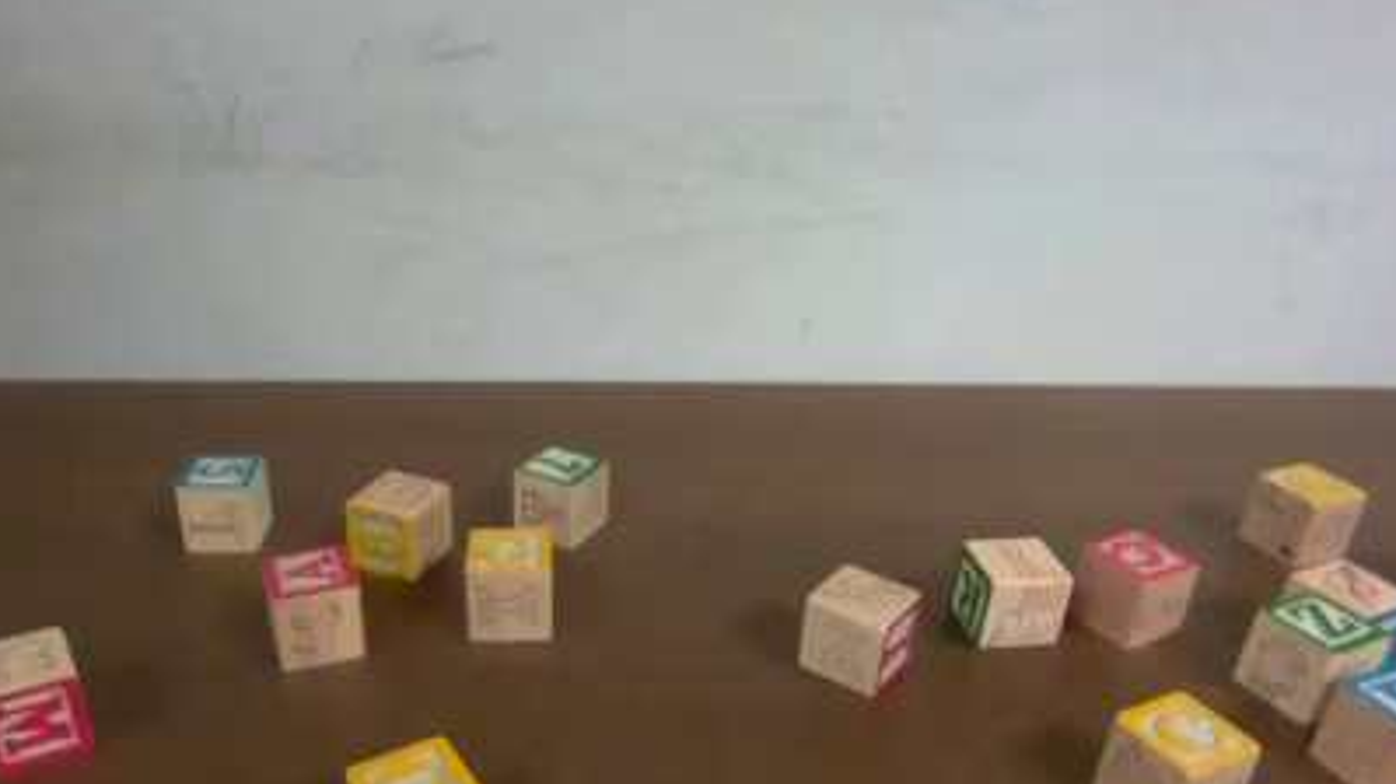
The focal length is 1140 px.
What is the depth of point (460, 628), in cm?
43.3
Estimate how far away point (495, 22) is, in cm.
54.0
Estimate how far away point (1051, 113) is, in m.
0.569
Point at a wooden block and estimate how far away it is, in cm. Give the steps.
Pixel: (26, 691)
Edge pixels: (9, 637), (46, 765)
Span in pixels = √((46 − 9)² + (765 − 637)²) = 133 px
Real span ≈ 4.3 cm
Distance from the camera = focal length × real span / span in pixels = 1140 × 4.3 / 133 = 36.9 cm
